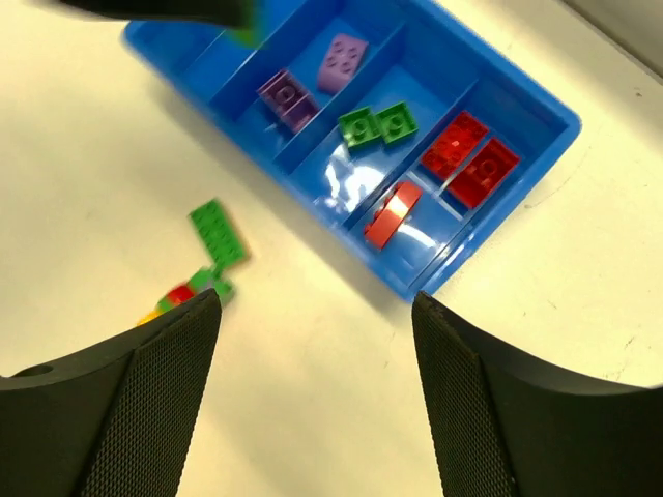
<question>From the camera's point of view, is point 264,56 more than 20 centimetres away? (yes/no)</question>
<answer>yes</answer>
<question>What's the z-distance of point 222,271 from the camera? A rough figure will do. Tell me briefly.</question>
<answer>The depth is 39 centimetres.</answer>
<question>Of the two, point 506,208 and point 111,195, which one is farther back? Tell me briefly.</question>
<answer>It would be point 111,195.</answer>
<question>I'm trying to figure out if point 437,59 or point 436,411 is closer to the camera. Which? Tell me briefly.</question>
<answer>Point 436,411 is nearer.</answer>
<question>Is point 502,204 less than 75 centimetres away from where the picture was taken? (yes/no)</question>
<answer>yes</answer>
